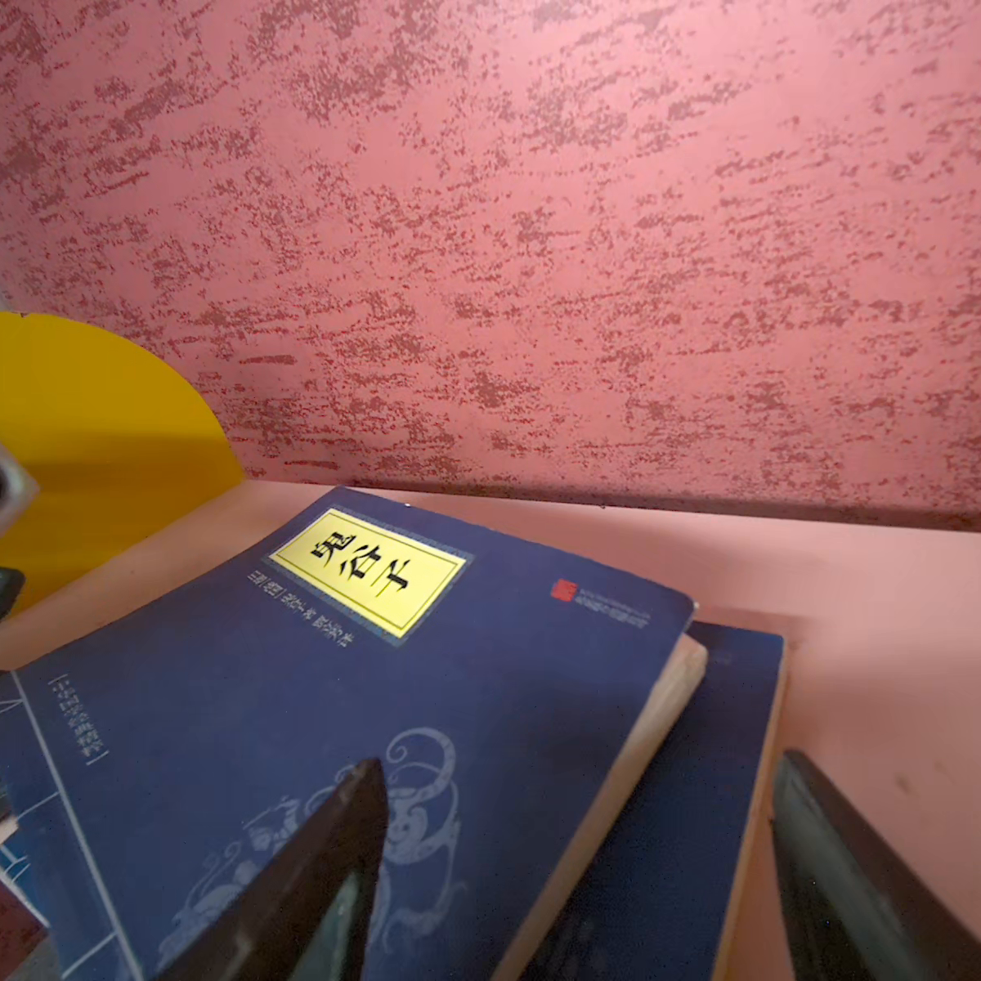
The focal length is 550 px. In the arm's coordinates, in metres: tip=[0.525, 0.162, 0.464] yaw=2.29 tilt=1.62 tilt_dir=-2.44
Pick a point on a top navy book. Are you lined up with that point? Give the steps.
Top navy book: pixel (320, 696)
Spot straight below the gripper: (610, 919)
Offset right in the image ≈ -0.078 m
Offset up in the image ≈ 0.055 m
Image right, in the arm's axes = (cos(yaw), sin(yaw)) = (cos(2.29), sin(2.29)) = (-0.659, 0.752)
Image up, in the arm's axes = (-sin(yaw), cos(yaw)) = (-0.752, -0.659)
Move = offset right × image right + offset up × image up = -0.078 × (-0.659, 0.752) + 0.055 × (-0.752, -0.659) = (0.010, -0.095) m
Goal = tip + move = (0.525, 0.162) + (0.010, -0.095) = (0.535, 0.067) m
Distance to move = √(0.010² + (-0.095)²) = 0.096 m
Lined up (within 0.02 m)? 0.096 ≥ 0.02, so no
